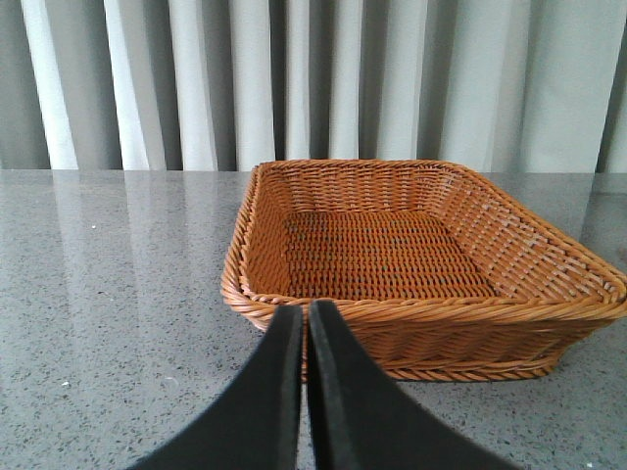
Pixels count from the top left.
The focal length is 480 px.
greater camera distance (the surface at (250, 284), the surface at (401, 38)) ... The surface at (401, 38).
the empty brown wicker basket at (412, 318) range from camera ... 260 millimetres.
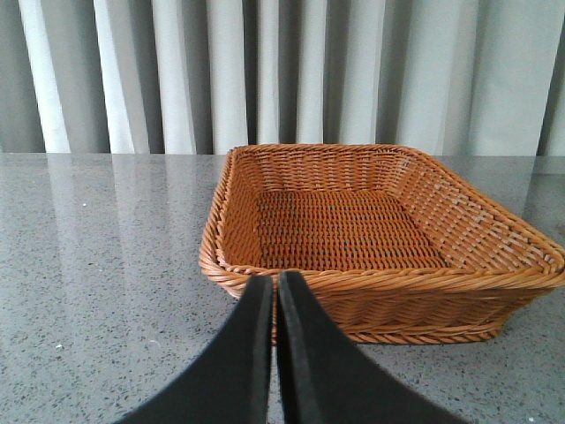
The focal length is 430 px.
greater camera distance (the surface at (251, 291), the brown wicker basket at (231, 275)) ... The brown wicker basket at (231, 275).
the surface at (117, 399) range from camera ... 259 millimetres.
